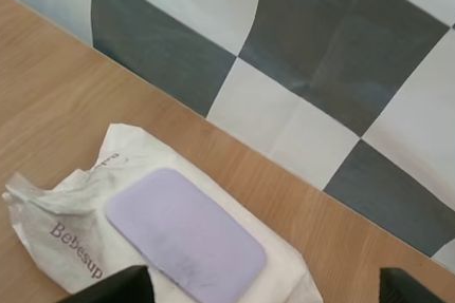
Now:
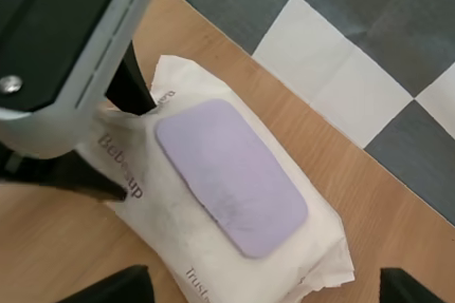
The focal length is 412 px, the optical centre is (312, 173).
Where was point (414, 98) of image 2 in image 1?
[360, 138]
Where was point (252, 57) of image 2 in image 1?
[206, 119]
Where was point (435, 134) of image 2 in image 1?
[385, 168]
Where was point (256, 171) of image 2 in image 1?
[217, 227]
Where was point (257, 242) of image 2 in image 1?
[225, 294]
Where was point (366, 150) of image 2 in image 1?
[325, 191]
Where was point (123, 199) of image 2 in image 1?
moved
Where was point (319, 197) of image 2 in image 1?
[281, 243]
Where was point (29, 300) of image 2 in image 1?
out of view
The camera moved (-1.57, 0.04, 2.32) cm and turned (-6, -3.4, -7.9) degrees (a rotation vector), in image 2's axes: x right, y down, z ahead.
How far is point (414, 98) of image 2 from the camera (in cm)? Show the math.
Same point in image 1: (360, 138)
Lens distortion: small
With the camera's turn undone = (360, 138) rotated by (6, 3.4, 7.9) degrees = (393, 102)
Shift in x = 393 - 414 = -21 px
Pixels from centre = 393 - 312 = 81 px
Depth = (focal length × move right - pixels from centre × move ahead) / shift = (412 × (-1.57) - 81 × 2.32) / (-21) = (-646.84 - 187.92) / (-21) = -834.76 / (-21) = 39.8 cm
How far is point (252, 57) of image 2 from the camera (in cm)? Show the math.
Same point in image 1: (206, 119)
Lens distortion: small
With the camera's turn undone = (206, 119) rotated by (6, 3.4, 7.9) degrees = (241, 63)
Shift in x = 241 - 252 = -11 px
Pixels from centre = 241 - 312 = -71 px
Depth = (focal length × move right - pixels from centre × move ahead) / shift = (412 × (-1.57) - (-71) × 2.32) / (-11) = (-646.84 - (-164.72)) / (-11) = -482.12 / (-11) = 43.8 cm
